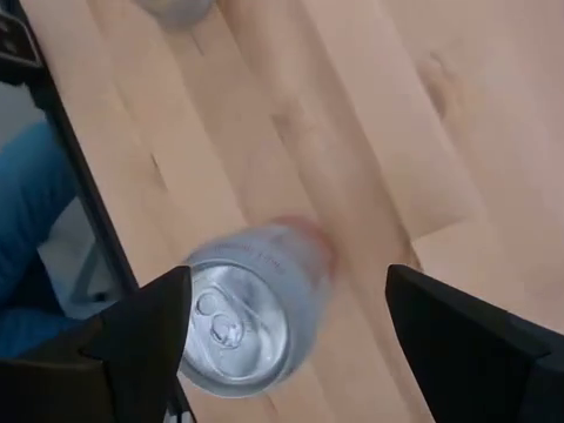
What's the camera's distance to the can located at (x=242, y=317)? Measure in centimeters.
Somewhere near 14.6 centimeters.
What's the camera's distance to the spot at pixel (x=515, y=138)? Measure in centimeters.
Somewhere near 22.3 centimeters.
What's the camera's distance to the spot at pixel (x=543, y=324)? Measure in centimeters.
Somewhere near 22.4 centimeters.
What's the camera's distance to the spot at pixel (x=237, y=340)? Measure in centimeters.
Somewhere near 14.7 centimeters.
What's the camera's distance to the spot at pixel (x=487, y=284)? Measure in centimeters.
Somewhere near 23.0 centimeters.
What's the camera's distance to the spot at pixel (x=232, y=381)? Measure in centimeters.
Somewhere near 15.3 centimeters.
